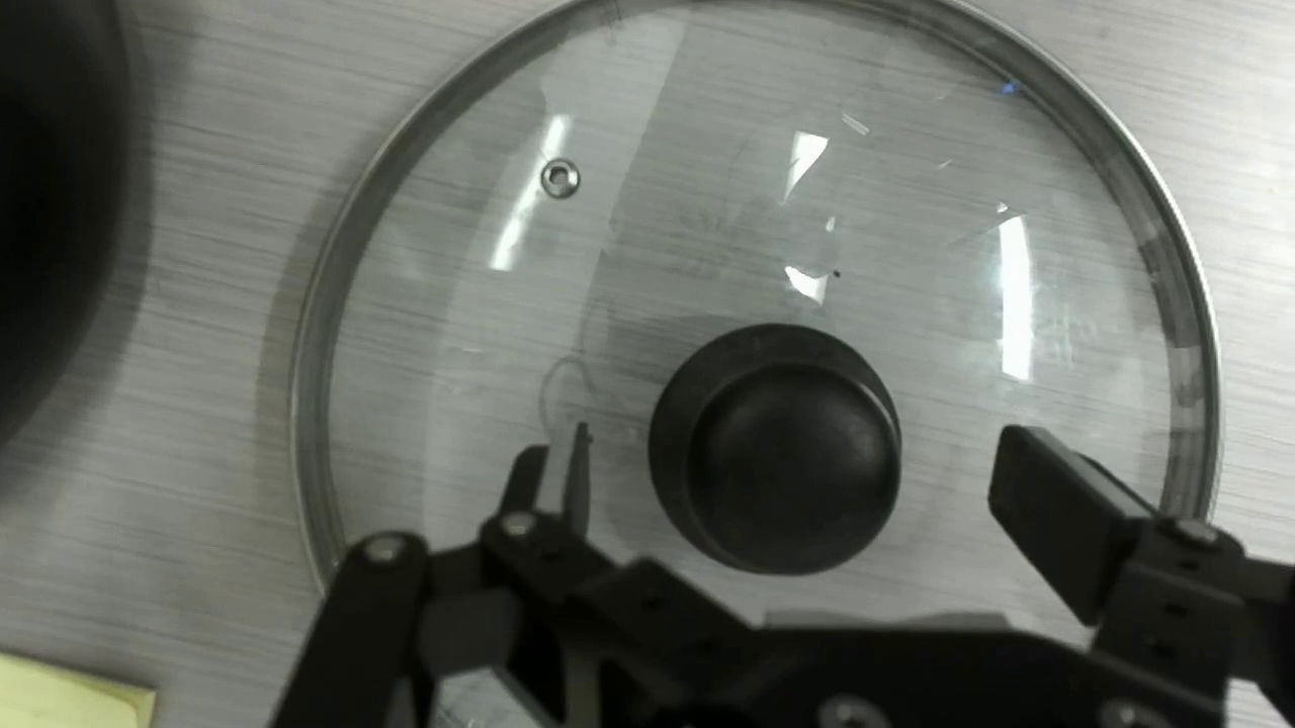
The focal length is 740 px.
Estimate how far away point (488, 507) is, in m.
0.21
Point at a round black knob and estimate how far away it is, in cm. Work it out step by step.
Location: (775, 421)
Opposite edges: (650, 442), (899, 455)
Span in the image = sqrt((899 - 650)^2 + (455 - 442)^2) = 249 px
Actual span: about 5.8 cm
Depth = focal length * actual span / span in the image = 740 * 5.8 / 249 = 17.2 cm
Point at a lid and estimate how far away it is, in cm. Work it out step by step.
Location: (771, 234)
Opposite edges: (313, 283), (1212, 329)
Span in the image = sqrt((1212 - 313)^2 + (329 - 283)^2) = 900 px
Actual span: about 25.1 cm
Depth = focal length * actual span / span in the image = 740 * 25.1 / 900 = 20.6 cm
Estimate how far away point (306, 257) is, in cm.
21.2
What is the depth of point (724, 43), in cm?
20.7
